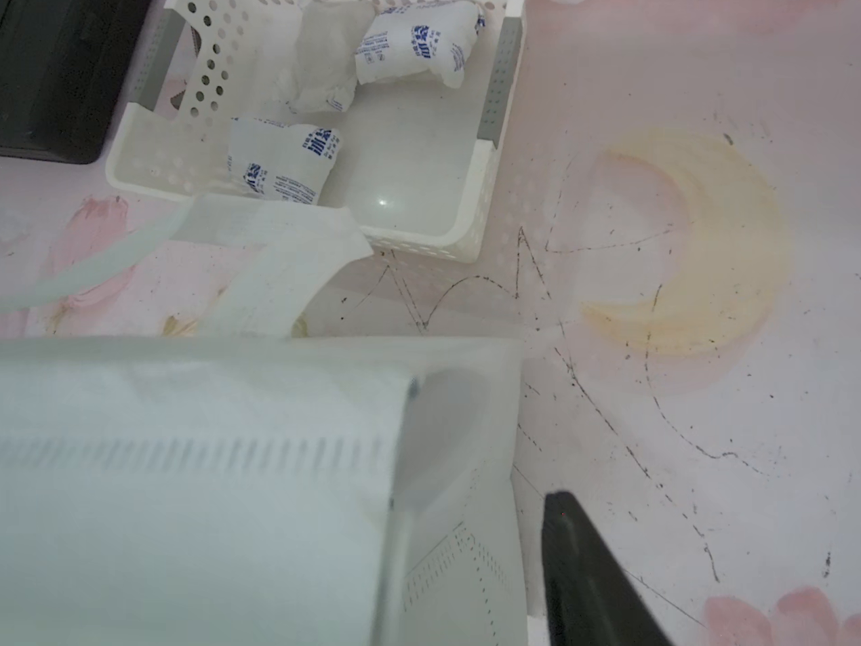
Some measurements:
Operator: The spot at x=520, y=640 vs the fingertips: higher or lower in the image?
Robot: lower
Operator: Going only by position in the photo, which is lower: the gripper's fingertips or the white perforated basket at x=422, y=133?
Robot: the gripper's fingertips
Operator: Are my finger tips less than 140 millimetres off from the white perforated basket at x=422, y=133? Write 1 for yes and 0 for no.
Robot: 0
